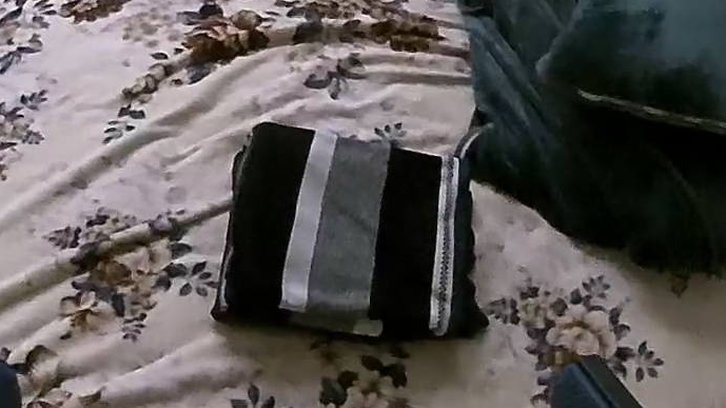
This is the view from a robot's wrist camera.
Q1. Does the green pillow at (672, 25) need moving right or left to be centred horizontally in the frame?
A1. Left

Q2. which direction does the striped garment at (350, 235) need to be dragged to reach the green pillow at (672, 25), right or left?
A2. Right

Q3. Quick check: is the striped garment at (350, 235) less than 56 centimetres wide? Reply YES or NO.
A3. YES

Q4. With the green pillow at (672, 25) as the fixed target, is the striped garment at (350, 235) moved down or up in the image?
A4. Up

